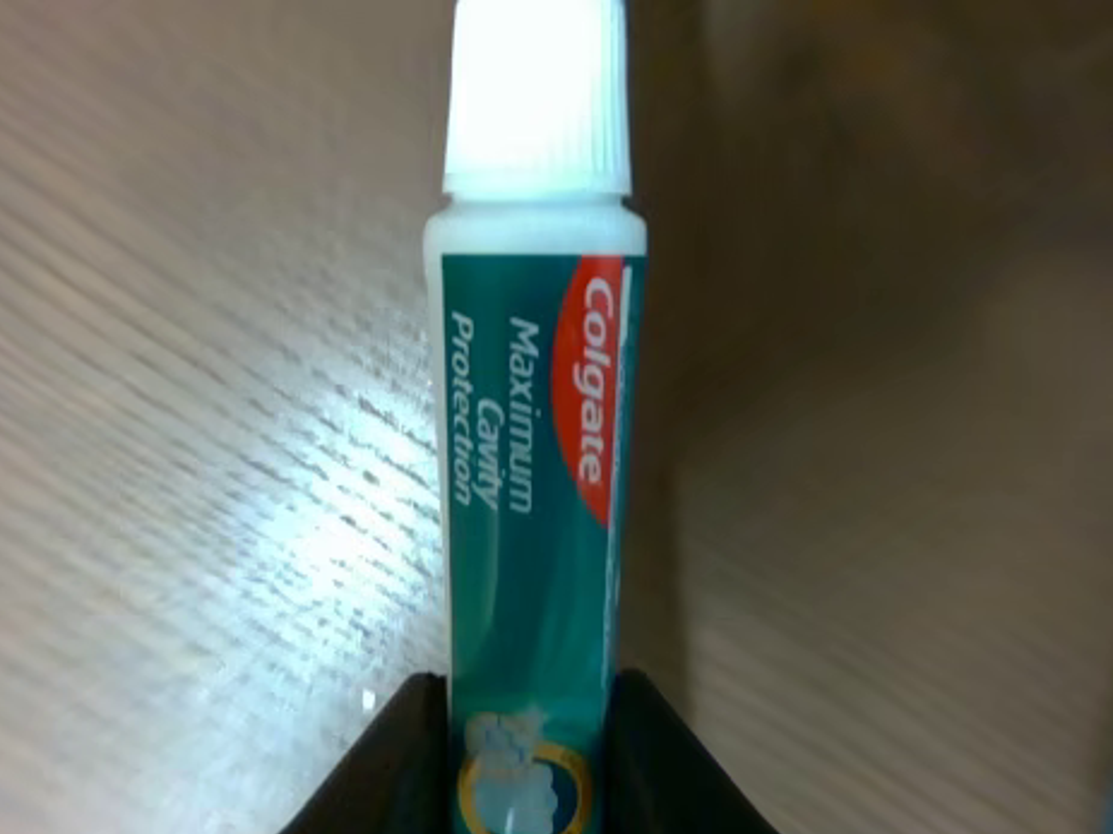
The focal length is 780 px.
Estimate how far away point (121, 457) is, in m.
0.13
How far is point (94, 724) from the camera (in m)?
0.14
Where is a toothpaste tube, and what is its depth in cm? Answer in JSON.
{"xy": [534, 433], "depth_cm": 6.9}
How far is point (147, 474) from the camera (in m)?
0.13
